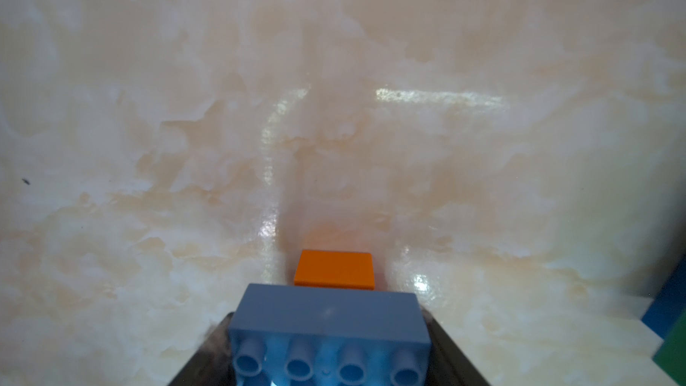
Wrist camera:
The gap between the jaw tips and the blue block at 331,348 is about 2 centimetres.
